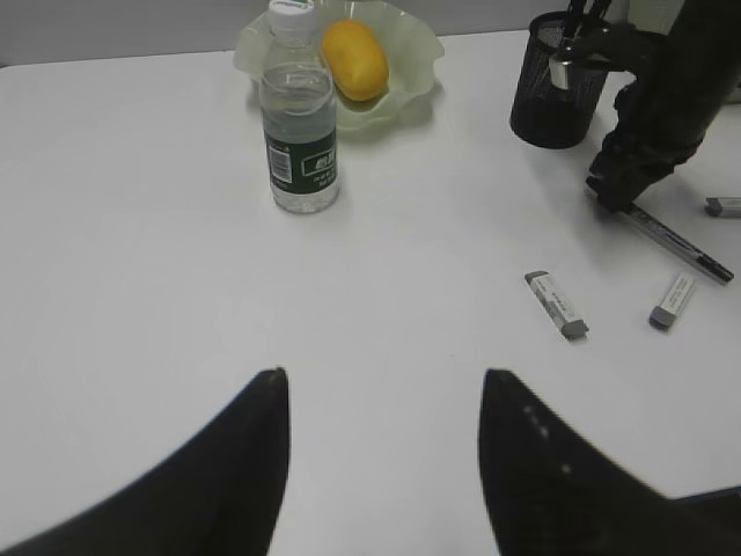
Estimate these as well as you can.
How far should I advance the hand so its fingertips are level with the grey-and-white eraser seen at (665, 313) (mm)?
around 276 millimetres
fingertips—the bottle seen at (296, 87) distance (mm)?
around 330 millimetres
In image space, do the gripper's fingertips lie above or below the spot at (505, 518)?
above
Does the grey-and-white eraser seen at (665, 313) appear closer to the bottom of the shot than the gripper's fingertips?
no
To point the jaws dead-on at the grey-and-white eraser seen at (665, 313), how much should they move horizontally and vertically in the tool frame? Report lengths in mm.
right: 210 millimetres, down: 114 millimetres
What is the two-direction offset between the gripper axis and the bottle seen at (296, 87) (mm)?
left: 57 millimetres, up: 41 millimetres
